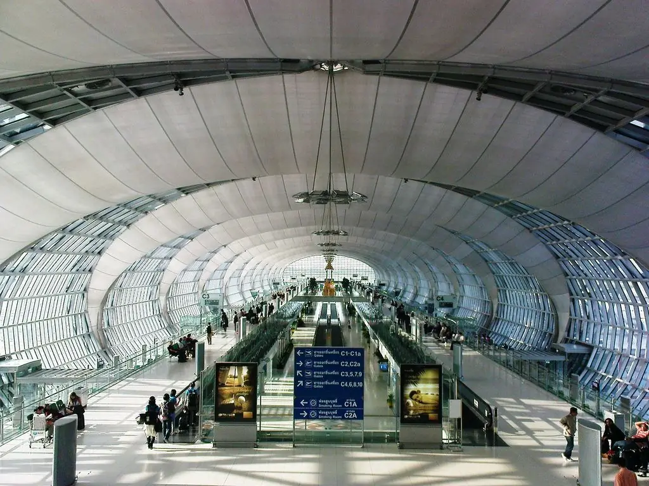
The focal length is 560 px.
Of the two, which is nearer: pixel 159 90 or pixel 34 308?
pixel 159 90

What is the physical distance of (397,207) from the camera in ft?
130

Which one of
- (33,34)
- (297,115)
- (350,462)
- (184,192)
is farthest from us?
(184,192)

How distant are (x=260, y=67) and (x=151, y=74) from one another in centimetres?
354

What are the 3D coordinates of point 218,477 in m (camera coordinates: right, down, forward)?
(-1.97, 4.35, 10.30)

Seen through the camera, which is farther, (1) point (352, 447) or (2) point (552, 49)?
(1) point (352, 447)

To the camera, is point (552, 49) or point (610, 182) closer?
point (552, 49)

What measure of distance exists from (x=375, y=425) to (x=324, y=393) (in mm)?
1358

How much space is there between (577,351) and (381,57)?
3280 cm

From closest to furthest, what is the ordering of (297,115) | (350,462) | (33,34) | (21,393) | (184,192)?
(33,34), (350,462), (21,393), (297,115), (184,192)

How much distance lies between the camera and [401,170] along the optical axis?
985 inches

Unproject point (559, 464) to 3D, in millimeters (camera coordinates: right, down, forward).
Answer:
(4761, 4491, 11281)

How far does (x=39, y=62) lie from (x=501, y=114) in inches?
576

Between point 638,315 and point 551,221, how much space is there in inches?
281

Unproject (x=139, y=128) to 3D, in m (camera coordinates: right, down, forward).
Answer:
(-6.81, -4.20, 20.44)

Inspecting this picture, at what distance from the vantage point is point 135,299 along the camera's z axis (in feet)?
188

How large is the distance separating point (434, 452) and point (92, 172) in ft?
57.2

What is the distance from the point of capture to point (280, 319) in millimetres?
31328

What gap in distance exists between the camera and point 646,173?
65.8ft

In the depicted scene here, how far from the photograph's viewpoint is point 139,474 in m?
10.3

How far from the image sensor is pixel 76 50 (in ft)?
34.7

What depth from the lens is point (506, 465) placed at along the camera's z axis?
11.2 metres

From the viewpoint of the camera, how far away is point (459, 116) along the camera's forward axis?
1989 cm
